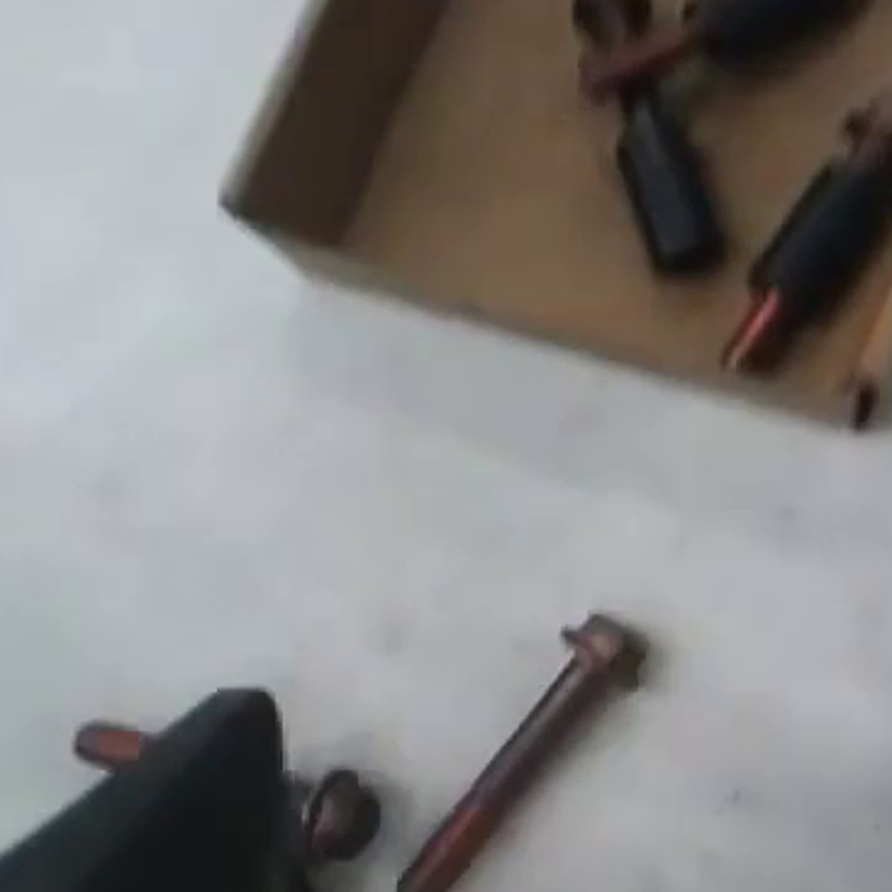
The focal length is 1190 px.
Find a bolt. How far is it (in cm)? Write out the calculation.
Pixel: (603, 666)
Edges: (400, 878), (628, 627)
Apparent span = sqrt((628 - 400)^2 + (878 - 627)^2) = 339 px
Actual span ≈ 7.0 cm
Depth = focal length * actual span / apparent span = 1190 * 7.0 / 339 = 24.6 cm
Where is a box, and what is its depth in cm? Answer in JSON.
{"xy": [425, 162], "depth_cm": 30.9}
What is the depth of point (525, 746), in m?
0.250
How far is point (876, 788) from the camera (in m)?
0.242
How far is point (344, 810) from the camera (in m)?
0.253
